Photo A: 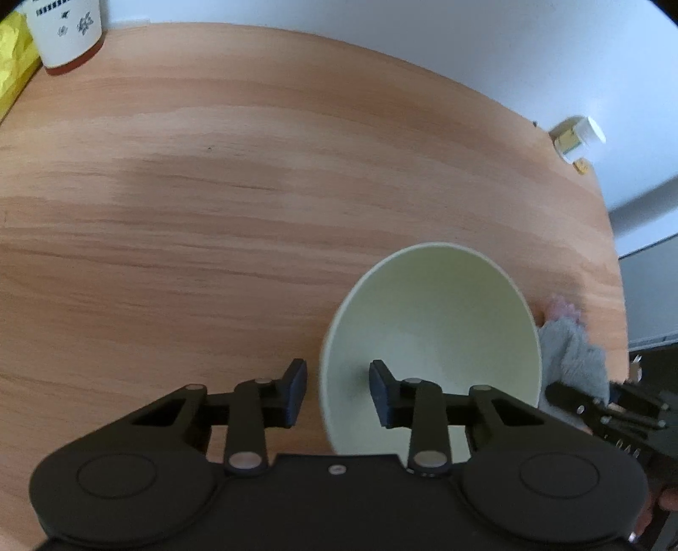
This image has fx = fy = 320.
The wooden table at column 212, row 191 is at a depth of 0.179 m.
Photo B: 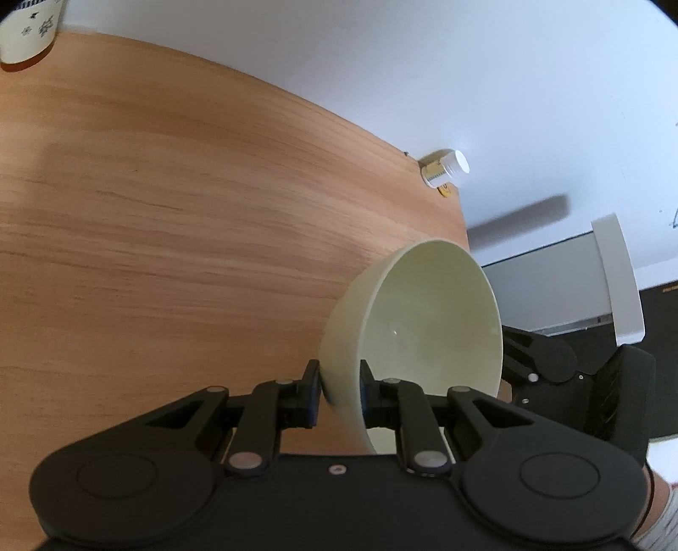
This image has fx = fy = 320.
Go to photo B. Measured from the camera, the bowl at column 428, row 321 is 0.193 m away.
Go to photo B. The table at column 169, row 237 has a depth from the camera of 0.217 m.
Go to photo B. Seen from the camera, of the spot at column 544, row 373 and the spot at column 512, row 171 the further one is the spot at column 512, row 171.
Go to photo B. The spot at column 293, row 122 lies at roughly 0.324 m from the camera.
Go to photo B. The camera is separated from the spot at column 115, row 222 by 0.188 m.
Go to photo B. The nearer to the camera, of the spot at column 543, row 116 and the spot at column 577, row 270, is the spot at column 543, row 116.
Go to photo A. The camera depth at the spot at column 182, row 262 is 0.165 m.
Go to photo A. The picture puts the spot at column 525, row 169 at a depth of 0.291 m.
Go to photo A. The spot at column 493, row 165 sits 0.271 m from the camera.
